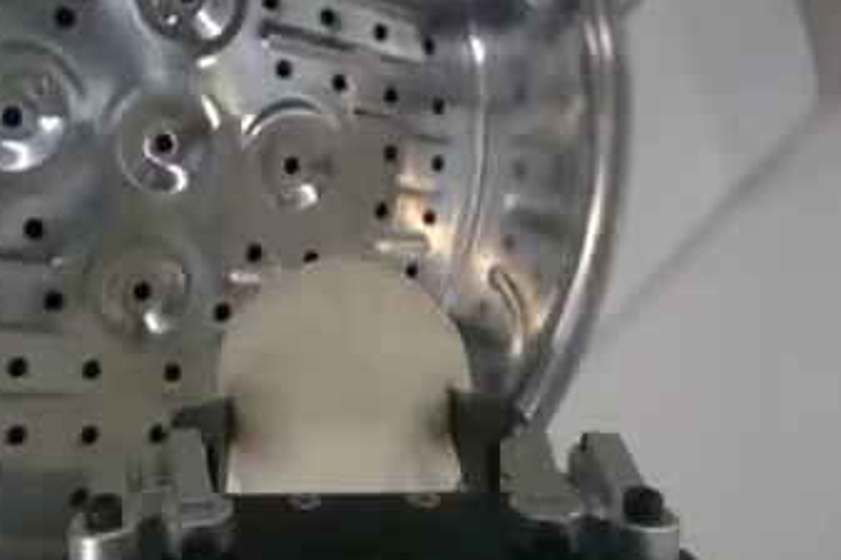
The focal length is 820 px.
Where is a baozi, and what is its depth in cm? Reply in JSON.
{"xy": [337, 379], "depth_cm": 23.5}
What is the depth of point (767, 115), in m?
0.69
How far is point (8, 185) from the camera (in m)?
0.26
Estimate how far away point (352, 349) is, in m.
0.24
